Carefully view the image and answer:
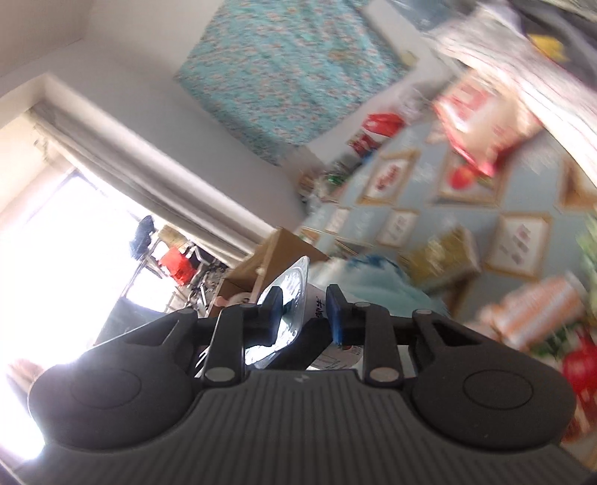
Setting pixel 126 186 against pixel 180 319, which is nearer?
pixel 180 319

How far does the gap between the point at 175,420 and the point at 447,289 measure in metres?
0.311

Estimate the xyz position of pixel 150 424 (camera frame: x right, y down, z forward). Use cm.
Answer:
(-3.0, 3.8, 3.8)

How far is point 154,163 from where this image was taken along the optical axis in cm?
167.4

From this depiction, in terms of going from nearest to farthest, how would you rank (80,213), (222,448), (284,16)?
(222,448) < (284,16) < (80,213)

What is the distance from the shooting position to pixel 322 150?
6.738 feet

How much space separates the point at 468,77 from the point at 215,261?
2123 mm

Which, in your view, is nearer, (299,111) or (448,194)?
(448,194)

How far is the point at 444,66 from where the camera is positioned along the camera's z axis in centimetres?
131.7

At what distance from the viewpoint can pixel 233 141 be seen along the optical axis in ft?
6.748

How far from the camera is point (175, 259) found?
2.332 meters

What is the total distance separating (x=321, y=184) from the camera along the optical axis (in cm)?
202.1

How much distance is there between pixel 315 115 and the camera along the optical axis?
187.3cm

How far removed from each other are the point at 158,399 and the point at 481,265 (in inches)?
12.26

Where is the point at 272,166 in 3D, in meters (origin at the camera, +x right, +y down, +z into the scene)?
(-0.237, -0.498, 2.197)

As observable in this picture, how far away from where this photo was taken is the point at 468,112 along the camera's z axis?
32.4 cm

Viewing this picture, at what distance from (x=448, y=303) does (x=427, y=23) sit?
1.566 metres
